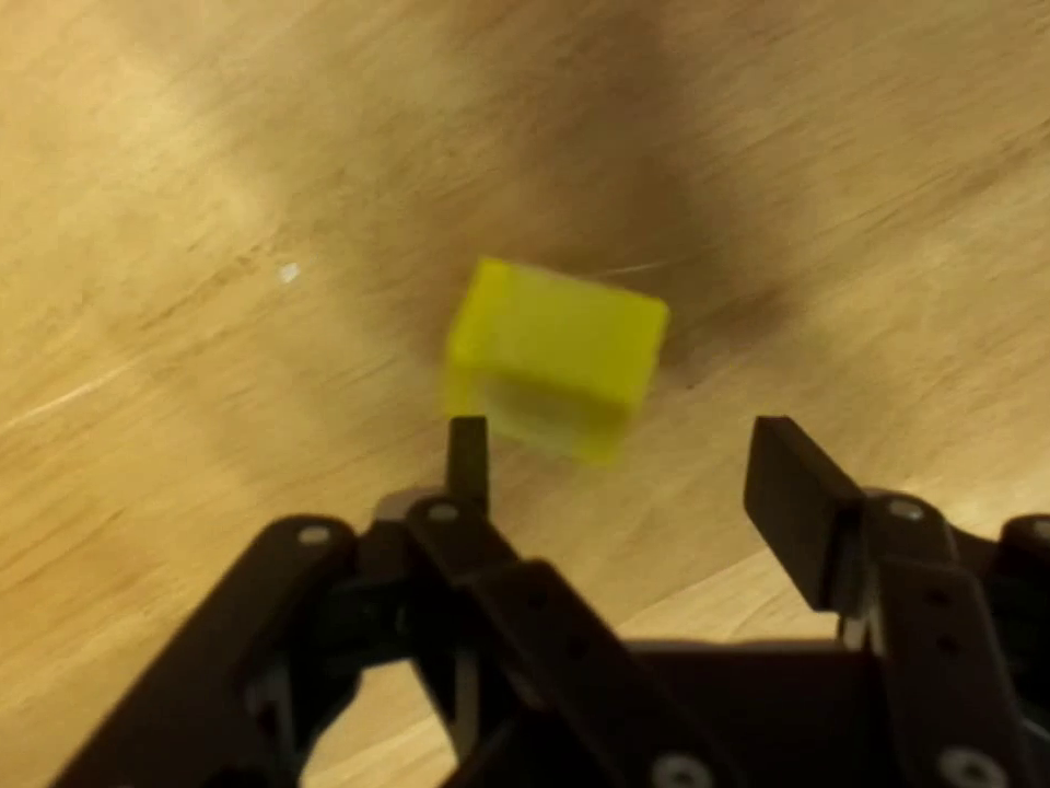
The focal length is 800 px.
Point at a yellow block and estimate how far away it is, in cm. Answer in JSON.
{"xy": [557, 339], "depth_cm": 16.6}
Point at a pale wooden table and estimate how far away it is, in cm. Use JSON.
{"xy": [58, 612], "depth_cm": 24.0}
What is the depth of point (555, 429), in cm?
17.4
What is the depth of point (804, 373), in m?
0.21
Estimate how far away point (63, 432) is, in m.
0.21
